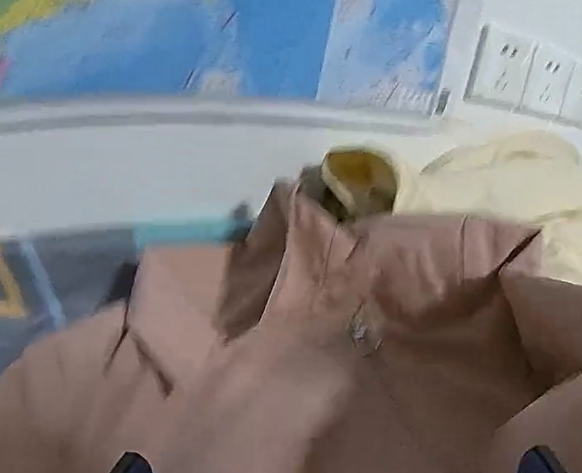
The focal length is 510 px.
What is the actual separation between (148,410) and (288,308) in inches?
5.51

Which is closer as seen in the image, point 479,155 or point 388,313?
point 388,313

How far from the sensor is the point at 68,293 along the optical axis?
15.47 inches

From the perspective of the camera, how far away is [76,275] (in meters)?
0.394

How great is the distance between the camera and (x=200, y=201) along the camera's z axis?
0.440m

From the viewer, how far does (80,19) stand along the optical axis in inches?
13.20

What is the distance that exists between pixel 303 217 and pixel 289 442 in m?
0.181

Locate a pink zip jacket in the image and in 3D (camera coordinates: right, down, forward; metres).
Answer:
(332,396), at (0.025, 0.098, 0.305)

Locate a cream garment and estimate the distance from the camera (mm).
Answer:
[529, 190], 462 mm

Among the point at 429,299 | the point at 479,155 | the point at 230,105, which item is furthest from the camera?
the point at 479,155

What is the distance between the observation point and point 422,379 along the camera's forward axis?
32.9 cm

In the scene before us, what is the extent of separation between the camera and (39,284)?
15.05 inches

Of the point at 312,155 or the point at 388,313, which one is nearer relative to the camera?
the point at 388,313

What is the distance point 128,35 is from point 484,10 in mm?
342

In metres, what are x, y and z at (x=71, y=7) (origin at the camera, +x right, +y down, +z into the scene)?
(-0.162, -0.174, 0.329)

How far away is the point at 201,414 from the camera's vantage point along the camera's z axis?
0.890 ft

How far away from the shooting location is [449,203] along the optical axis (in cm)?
41.5

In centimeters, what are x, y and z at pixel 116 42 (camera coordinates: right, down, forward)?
(-13.1, -15.0, 35.4)

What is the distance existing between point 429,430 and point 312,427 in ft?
0.241
